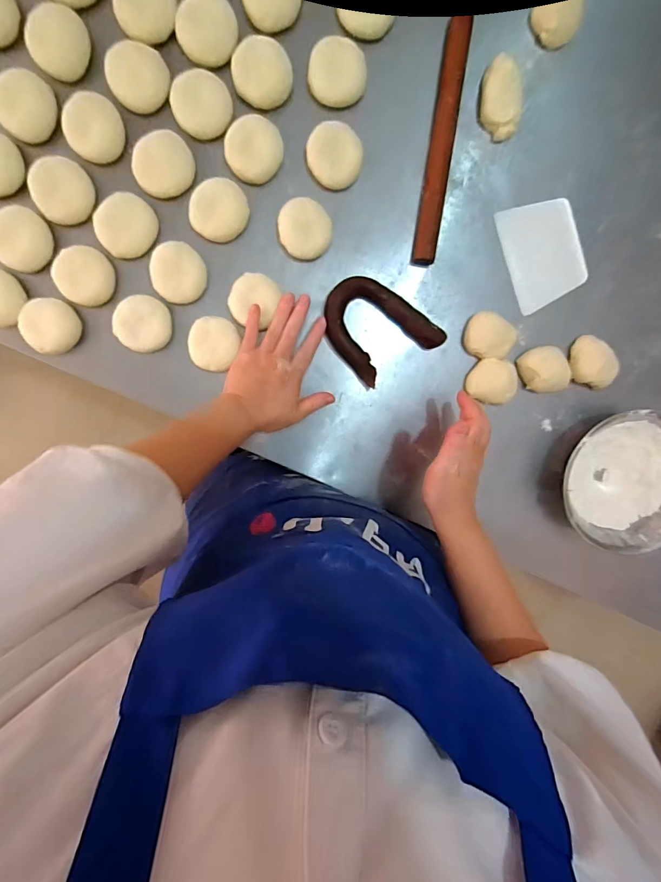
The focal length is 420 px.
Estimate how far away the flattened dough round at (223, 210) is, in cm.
49.8
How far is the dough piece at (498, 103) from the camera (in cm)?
50.2
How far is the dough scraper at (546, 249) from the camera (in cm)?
53.8
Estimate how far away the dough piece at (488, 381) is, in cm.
54.5
